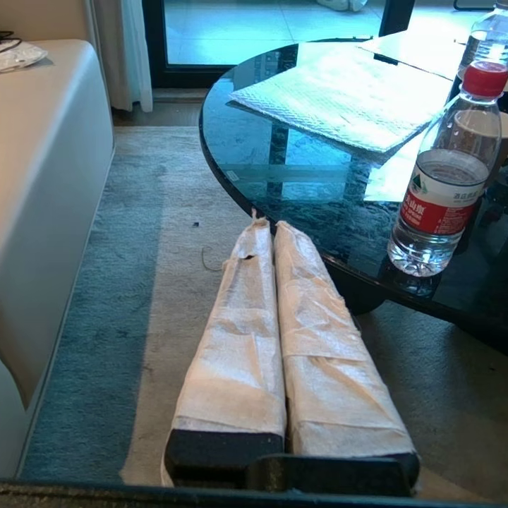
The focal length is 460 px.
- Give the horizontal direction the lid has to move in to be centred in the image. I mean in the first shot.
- left
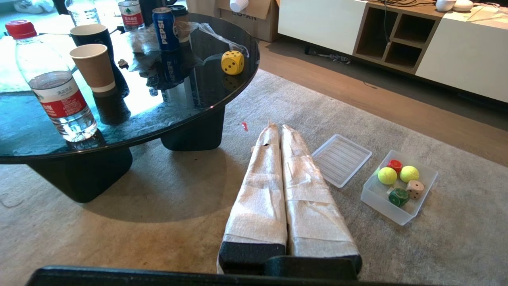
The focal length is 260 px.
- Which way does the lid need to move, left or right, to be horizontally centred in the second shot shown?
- right
